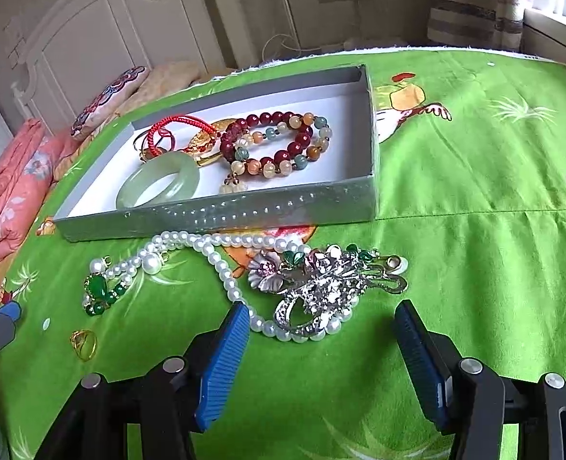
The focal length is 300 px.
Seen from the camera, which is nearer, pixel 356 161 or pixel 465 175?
pixel 465 175

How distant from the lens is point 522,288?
102mm

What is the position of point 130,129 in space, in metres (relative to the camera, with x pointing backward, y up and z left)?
(-0.330, 0.126, 0.198)

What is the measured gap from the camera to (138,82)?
87.9 cm

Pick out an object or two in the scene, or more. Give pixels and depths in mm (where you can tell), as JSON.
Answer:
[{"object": "grey shallow box", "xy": [223, 220], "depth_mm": 175}, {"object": "green pendant", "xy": [100, 290], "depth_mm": 178}, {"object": "pink quilt", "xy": [6, 205]}, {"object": "white headboard", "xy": [93, 27]}, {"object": "beaded bracelet", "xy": [281, 147]}, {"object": "pale jade bangle", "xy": [158, 184]}]

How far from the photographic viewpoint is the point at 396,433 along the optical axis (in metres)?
0.09

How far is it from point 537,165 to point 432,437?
18.1 centimetres

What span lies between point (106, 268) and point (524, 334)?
26.4cm

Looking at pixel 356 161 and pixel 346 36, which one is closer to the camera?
pixel 356 161

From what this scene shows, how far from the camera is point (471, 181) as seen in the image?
153 millimetres

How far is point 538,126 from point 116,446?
314 millimetres

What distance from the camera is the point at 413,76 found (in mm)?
266

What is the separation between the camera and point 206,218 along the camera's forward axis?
175 millimetres

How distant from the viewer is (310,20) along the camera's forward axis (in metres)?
0.84

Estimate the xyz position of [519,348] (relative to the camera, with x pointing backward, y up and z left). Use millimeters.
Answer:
(-87, -50, -97)

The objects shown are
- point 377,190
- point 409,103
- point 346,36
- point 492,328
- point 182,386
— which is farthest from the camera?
point 346,36

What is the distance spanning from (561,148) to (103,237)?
0.38m

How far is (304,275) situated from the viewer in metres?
0.14
